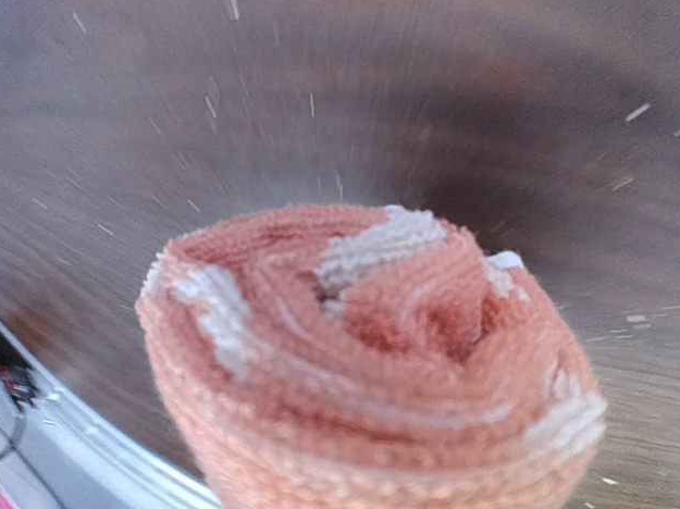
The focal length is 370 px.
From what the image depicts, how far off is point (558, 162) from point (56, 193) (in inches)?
10.81

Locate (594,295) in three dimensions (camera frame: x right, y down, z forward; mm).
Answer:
(93, 15, 113)

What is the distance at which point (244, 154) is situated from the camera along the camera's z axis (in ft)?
0.465

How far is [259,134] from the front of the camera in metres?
0.138

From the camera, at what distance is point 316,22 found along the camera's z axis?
0.119 meters

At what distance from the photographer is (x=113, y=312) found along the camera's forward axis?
19.5 centimetres

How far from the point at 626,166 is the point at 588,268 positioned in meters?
0.039

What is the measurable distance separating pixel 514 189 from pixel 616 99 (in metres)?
0.052

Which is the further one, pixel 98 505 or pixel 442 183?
pixel 98 505

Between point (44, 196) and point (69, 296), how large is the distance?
2.86 inches

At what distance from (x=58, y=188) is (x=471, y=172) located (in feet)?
0.787

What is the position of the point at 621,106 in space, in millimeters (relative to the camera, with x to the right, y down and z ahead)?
(96, -51, 94)

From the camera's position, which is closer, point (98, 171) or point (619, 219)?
point (619, 219)

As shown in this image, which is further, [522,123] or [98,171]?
[98,171]

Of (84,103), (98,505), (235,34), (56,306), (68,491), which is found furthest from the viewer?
(68,491)

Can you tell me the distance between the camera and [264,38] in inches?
5.00

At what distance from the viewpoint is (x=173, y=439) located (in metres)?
0.210

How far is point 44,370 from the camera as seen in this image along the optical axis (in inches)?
10.40

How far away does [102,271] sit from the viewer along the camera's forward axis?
0.190 metres

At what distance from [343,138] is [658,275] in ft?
0.429

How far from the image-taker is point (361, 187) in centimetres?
13.1

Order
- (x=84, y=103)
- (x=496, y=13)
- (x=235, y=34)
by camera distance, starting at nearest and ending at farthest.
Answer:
(x=496, y=13), (x=235, y=34), (x=84, y=103)

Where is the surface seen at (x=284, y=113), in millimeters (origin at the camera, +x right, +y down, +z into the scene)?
(-21, -53, 132)
